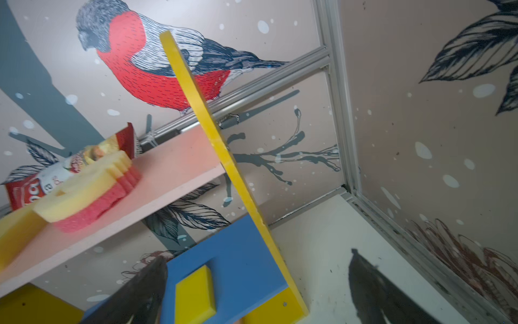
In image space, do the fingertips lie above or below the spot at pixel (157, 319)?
Above.

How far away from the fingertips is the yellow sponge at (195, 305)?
About 13.2 inches.

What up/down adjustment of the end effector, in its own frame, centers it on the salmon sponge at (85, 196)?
Down: 1.3 inches.

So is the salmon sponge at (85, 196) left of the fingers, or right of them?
Left.

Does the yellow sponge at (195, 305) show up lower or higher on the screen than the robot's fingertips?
Lower.

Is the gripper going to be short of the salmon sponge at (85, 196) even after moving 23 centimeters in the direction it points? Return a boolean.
False

